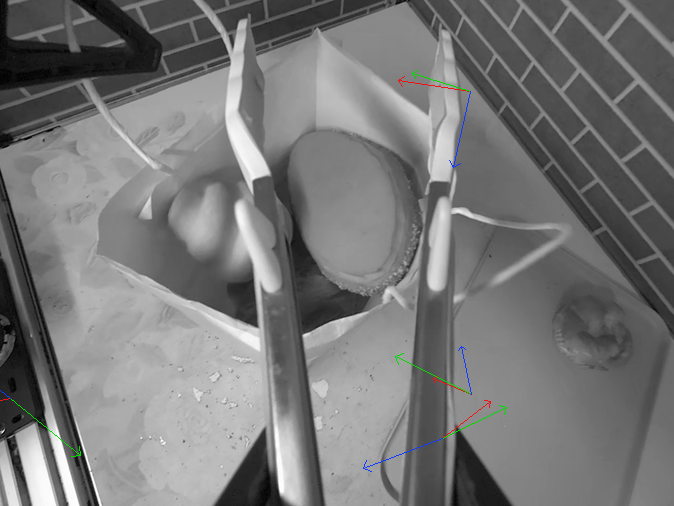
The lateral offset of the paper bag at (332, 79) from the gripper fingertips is 13 mm to the left.
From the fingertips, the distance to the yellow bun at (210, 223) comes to 167 mm.
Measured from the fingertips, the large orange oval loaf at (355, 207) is 171 mm away.
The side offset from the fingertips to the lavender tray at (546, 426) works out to 243 mm to the right.
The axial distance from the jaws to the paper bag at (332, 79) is 236 mm.
